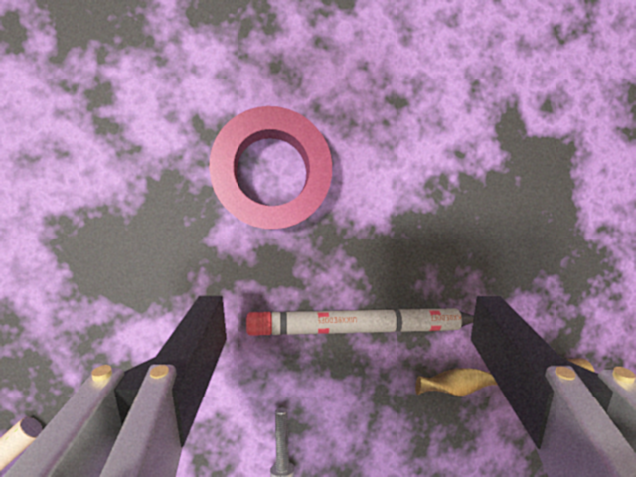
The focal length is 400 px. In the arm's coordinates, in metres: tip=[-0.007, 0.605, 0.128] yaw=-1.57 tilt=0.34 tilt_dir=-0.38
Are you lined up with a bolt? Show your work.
Bolt: pixel (281, 446)
Going straight down, the gripper lands at: (332, 299)
Gap right in the picture ~ -0.024 m
Gap up in the picture ~ -0.065 m
Picture right, in the arm's axes = (cos(yaw), sin(yaw)) = (cos(-1.57), sin(-1.57)) = (0.001, -1.000)
Picture up, in the arm's axes = (-sin(yaw), cos(yaw)) = (1.000, 0.001)
Move = gap right * picture right + gap up * picture up = -0.024 * (0.001, -1.000) + (-0.065) * (1.000, 0.001) = (-0.065, 0.024) m
Target = tip + move = (-0.007, 0.605) + (-0.065, 0.024) = (-0.072, 0.629) m
Length of the move = sqrt((-0.065)**2 + 0.024**2) = 0.069 m
Lined up (within 0.02 m)? 0.069 >= 0.02, so no
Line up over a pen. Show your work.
Pen: pixel (356, 321)
Going straight down, the gripper lands at: (332, 299)
Gap right in the picture ~ 0.009 m
Gap up in the picture ~ -0.008 m
Picture right, in the arm's axes = (cos(yaw), sin(yaw)) = (cos(-1.57), sin(-1.57)) = (0.001, -1.000)
Picture up, in the arm's axes = (-sin(yaw), cos(yaw)) = (1.000, 0.001)
Move = gap right * picture right + gap up * picture up = 0.009 * (0.001, -1.000) + (-0.008) * (1.000, 0.001) = (-0.008, -0.009) m
Target = tip + move = (-0.007, 0.605) + (-0.008, -0.009) = (-0.015, 0.596) m
Length of the move = sqrt((-0.008)**2 + (-0.009)**2) = 0.012 m
Lined up to begin with (within 0.02 m)? 0.012 < 0.02, so yes
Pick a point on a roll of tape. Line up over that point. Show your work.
Roll of tape: pixel (258, 130)
Going straight down, the gripper lands at: (332, 299)
Gap right in the picture ~ -0.034 m
Gap up in the picture ~ 0.075 m
Picture right, in the arm's axes = (cos(yaw), sin(yaw)) = (cos(-1.57), sin(-1.57)) = (0.001, -1.000)
Picture up, in the arm's axes = (-sin(yaw), cos(yaw)) = (1.000, 0.001)
Move = gap right * picture right + gap up * picture up = -0.034 * (0.001, -1.000) + 0.075 * (1.000, 0.001) = (0.075, 0.034) m
Target = tip + move = (-0.007, 0.605) + (0.075, 0.034) = (0.068, 0.639) m
Length of the move = sqrt(0.075**2 + 0.034**2) = 0.082 m
Lined up to begin with (within 0.02 m)? 0.082 >= 0.02, so no
